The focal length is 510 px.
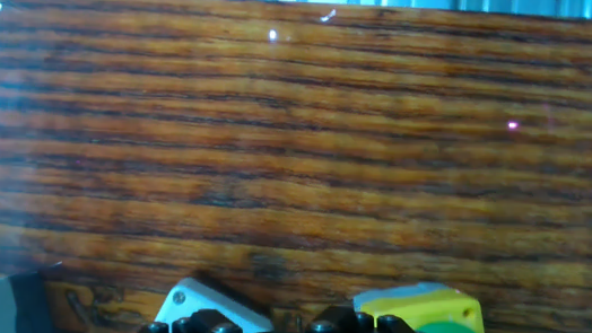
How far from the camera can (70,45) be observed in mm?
386

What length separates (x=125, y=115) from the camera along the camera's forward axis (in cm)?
38.5

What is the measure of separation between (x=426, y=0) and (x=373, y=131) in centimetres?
11.1

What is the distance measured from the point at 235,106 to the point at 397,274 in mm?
177

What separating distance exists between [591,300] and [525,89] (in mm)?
168

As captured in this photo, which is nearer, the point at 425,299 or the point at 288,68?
the point at 425,299

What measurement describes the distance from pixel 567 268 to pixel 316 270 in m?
0.190

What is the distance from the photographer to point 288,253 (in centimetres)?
38.4

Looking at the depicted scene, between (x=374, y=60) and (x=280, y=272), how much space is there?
17.8cm

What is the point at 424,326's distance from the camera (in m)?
0.303

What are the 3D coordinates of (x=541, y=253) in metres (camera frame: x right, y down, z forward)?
(0.186, 0.066, 0.393)

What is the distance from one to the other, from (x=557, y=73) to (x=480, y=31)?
6.8 cm

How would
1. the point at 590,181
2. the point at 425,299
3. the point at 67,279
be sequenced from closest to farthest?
1. the point at 425,299
2. the point at 67,279
3. the point at 590,181

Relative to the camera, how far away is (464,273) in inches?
15.34

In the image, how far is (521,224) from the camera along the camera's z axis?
39.4 cm

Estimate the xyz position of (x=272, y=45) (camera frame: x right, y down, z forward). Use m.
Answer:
(-0.018, -0.093, 0.394)

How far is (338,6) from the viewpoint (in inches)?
15.70

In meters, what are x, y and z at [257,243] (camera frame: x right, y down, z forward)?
(-0.029, 0.058, 0.384)

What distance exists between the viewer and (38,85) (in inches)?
15.08

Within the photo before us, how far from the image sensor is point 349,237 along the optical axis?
0.388 meters

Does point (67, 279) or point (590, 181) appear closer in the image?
point (67, 279)

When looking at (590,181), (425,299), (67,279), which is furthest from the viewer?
(590,181)

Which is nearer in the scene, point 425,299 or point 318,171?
point 425,299
